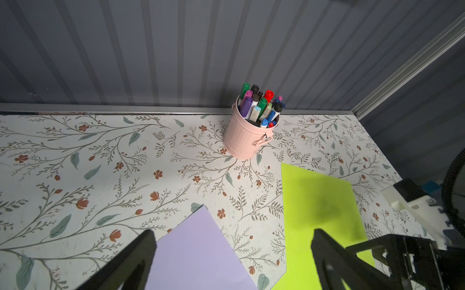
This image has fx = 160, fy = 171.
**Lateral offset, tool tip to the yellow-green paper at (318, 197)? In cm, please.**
Right 21.1 centimetres

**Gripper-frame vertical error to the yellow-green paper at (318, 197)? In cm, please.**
Down 20.0 centimetres

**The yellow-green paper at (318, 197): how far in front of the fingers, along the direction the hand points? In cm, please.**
23.7 centimetres

